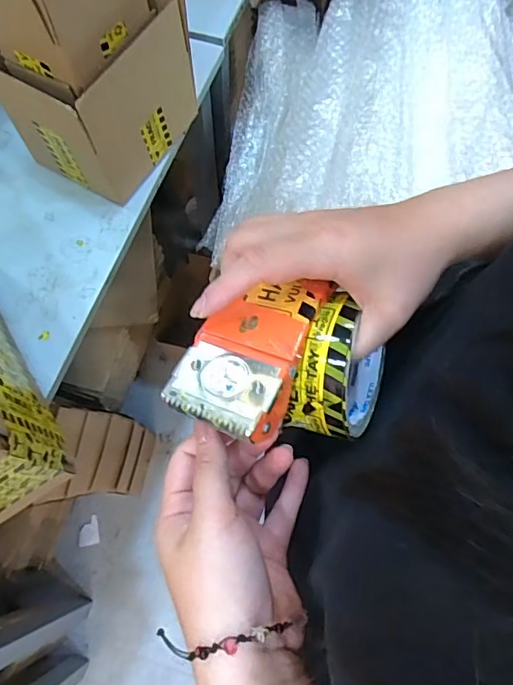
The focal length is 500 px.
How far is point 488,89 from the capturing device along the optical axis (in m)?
0.64

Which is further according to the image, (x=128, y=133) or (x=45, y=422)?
(x=128, y=133)

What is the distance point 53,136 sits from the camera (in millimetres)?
607

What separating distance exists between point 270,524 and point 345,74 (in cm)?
62.6

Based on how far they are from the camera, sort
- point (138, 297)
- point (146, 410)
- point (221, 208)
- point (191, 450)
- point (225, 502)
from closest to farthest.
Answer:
point (225, 502), point (191, 450), point (221, 208), point (138, 297), point (146, 410)

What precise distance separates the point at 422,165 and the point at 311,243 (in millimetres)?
420

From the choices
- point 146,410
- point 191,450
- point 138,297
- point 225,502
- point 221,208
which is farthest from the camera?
point 146,410

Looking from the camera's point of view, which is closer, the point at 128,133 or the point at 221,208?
the point at 128,133

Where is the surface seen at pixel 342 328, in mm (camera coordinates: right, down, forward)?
(49, -8, 288)

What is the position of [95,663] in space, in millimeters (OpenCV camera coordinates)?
(-364, 721, 1174)

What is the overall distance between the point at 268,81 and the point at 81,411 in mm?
643

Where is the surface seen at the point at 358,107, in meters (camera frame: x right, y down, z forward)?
(0.133, -0.305, 0.644)

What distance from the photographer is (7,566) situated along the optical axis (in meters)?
1.00

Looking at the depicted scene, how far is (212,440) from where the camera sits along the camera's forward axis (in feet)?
0.93

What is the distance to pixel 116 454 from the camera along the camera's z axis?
1059 mm

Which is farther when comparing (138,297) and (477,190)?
(138,297)

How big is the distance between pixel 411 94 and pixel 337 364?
1.667ft

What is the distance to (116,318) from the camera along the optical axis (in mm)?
1002

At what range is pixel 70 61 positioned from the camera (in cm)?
52.1

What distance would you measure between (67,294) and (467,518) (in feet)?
1.92

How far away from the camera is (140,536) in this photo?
50.18 inches

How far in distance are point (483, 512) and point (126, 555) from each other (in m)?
1.26

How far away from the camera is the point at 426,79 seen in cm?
64.4
